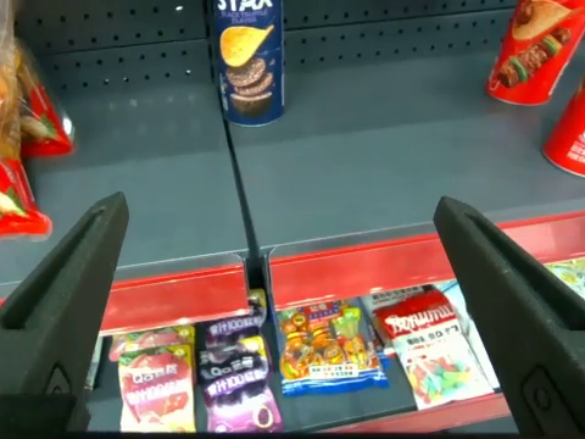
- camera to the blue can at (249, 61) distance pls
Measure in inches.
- 14.7 inches.
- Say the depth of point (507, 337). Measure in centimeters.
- 9.6 centimeters.
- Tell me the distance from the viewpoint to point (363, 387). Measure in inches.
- 24.9 inches.
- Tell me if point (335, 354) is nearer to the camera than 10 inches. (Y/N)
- N.
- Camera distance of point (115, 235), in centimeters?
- 11.3 centimeters.
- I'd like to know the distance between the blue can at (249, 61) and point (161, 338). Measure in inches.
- 18.8 inches.
